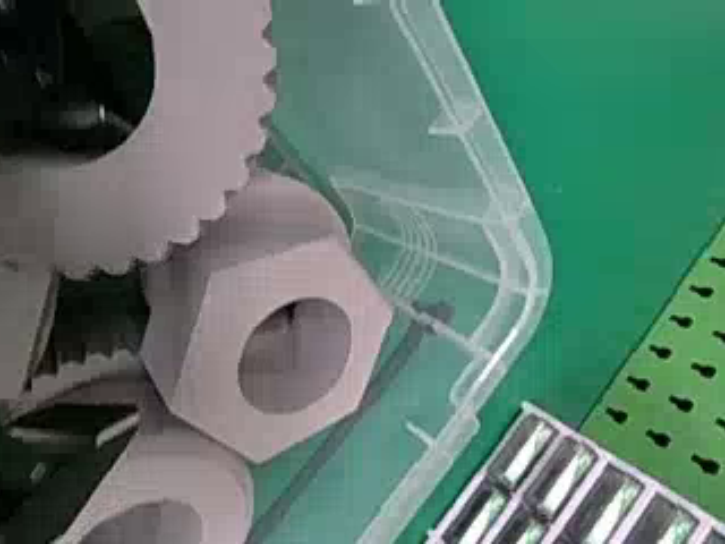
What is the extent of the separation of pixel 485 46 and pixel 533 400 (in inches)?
14.24

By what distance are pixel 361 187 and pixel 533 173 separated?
0.215 m

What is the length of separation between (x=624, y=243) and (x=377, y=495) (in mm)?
446

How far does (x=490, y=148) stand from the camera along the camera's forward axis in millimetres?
165

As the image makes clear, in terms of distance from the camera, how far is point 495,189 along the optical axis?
0.174m

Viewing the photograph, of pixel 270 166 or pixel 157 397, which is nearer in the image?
pixel 157 397

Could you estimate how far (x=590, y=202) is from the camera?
470 millimetres

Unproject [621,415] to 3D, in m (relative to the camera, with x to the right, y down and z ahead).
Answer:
(0.322, 0.179, 0.606)

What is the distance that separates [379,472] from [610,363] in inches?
19.65

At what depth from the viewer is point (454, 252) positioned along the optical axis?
235mm

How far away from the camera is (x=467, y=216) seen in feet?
0.653

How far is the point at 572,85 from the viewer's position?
40.1 cm

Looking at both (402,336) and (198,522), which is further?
(402,336)

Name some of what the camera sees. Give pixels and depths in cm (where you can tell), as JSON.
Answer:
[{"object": "gray hex nut", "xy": [207, 350], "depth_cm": 16.9}, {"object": "toothed gray ring", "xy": [214, 125]}]

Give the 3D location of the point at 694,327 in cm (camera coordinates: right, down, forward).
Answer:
(41.5, 7.0, 61.1)

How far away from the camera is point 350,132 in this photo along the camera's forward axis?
0.211 m

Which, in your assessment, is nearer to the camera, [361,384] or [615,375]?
[361,384]

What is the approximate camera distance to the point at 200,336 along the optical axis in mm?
166
